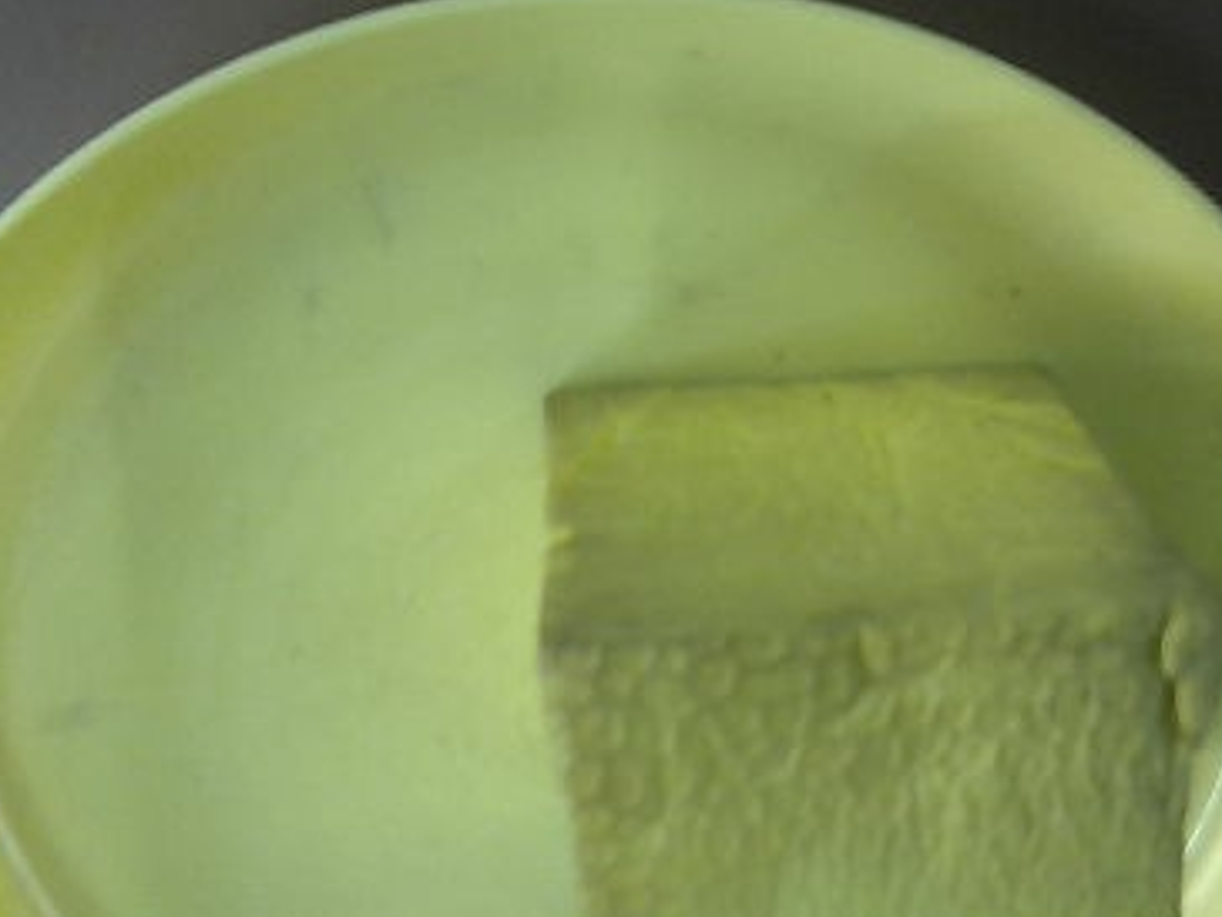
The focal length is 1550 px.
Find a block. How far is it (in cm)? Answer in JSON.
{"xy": [867, 864], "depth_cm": 13.4}
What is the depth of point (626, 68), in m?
0.161
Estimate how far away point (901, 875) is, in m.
0.135
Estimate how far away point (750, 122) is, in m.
0.166
